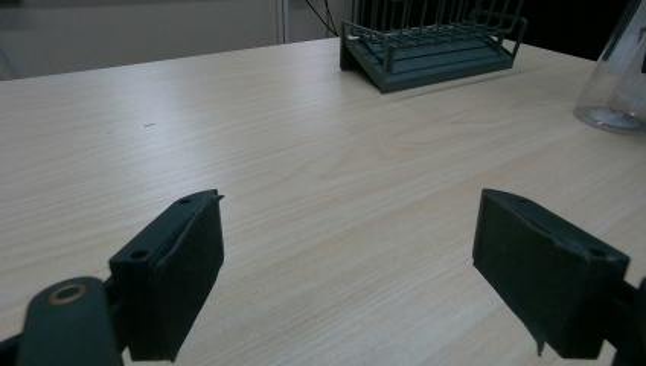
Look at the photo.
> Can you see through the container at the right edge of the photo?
Yes, it's transparent.
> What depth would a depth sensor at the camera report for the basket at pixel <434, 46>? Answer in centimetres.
It's about 44.3 centimeters away.
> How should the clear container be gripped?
Gently around its sides, keeping it upright.
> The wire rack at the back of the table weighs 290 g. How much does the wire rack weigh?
The wire rack weighs 290 g.
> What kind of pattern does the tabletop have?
The tabletop has a pale, streaky wood-grain pattern.
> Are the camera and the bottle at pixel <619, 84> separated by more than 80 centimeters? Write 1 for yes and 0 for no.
0
